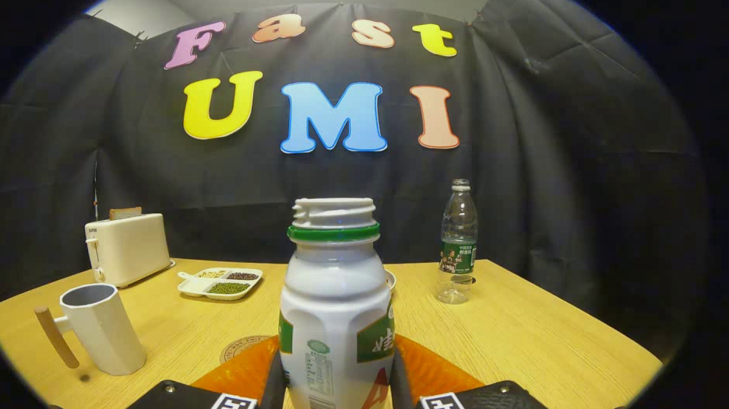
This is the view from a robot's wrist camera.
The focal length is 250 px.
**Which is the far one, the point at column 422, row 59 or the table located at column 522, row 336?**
The more distant is the point at column 422, row 59.

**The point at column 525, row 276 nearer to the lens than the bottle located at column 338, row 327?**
No

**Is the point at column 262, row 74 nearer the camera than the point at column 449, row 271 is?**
No

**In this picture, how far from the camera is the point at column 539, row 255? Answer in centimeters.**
Roughly 65.0 cm.

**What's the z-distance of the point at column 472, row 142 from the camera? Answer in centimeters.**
87.3 cm, roughly.

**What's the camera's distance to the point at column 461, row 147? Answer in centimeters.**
That's 87.2 cm.

